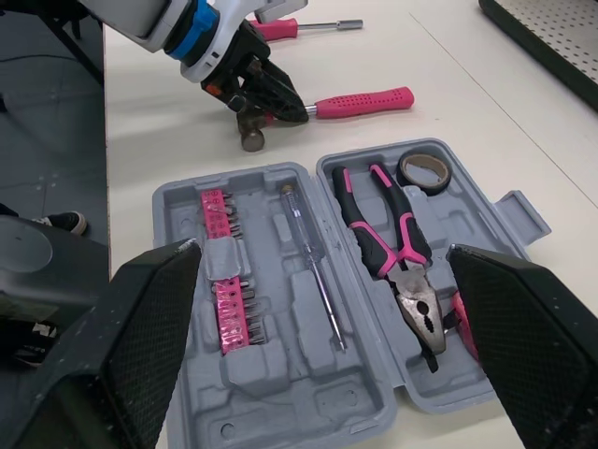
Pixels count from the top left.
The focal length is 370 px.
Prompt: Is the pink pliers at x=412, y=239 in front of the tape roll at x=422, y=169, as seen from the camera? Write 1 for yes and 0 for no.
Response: 1

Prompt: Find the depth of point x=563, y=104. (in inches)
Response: Approx. 15.6 in.

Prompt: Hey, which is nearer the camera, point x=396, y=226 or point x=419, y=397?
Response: Point x=419, y=397.

